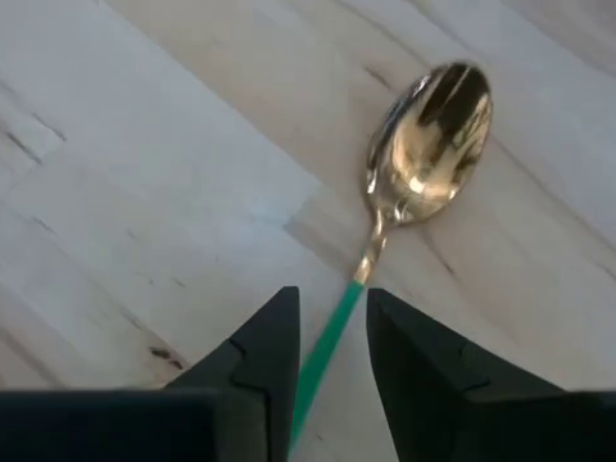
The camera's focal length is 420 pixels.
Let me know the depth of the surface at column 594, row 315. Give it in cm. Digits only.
14.4
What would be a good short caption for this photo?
Spoon between gripper fingers
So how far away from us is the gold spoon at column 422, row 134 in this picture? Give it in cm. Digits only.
13.3
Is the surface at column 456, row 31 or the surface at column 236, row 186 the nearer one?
surface at column 236, row 186
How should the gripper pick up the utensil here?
Close the fingers gently around the thin handle and lift it straight up.
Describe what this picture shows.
A shiny gold spoon with a green handle lies on a pale wood-patterned surface, with two black gripper fingers on either side of its handle.
